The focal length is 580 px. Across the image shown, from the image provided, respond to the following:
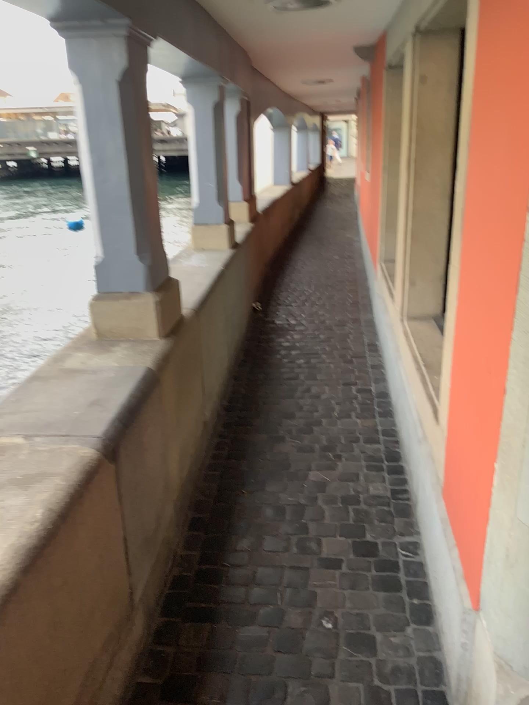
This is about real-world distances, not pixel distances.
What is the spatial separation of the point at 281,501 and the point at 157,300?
99 cm

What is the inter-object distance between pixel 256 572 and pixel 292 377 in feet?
5.88

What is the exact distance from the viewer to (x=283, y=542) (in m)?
2.23

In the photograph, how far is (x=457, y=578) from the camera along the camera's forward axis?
1.56 m

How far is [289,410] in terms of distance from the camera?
3.31m

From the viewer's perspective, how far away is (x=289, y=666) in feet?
5.62

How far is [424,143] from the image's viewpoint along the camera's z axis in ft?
9.30

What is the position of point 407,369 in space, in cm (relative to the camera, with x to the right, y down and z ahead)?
(67, 11, 271)

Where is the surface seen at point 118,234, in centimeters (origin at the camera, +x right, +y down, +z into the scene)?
(-55, -42, 222)

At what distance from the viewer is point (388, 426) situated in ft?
10.0

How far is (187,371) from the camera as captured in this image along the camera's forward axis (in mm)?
2578

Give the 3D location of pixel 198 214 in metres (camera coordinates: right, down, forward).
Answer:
(-0.45, -0.90, 4.06)

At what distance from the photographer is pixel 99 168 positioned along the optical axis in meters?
2.14

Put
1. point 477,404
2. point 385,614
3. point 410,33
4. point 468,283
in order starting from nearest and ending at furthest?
point 477,404 → point 468,283 → point 385,614 → point 410,33

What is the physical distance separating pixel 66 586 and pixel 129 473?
49 centimetres

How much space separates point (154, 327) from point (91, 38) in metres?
1.04

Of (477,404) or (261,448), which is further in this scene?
(261,448)

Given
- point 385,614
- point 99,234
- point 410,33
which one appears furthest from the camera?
point 410,33

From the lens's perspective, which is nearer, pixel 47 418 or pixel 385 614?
pixel 47 418

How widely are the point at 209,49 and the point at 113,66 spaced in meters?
1.28

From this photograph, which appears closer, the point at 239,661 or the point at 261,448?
the point at 239,661

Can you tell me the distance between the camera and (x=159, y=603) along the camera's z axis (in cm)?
199

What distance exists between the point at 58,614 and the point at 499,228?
1.29 m
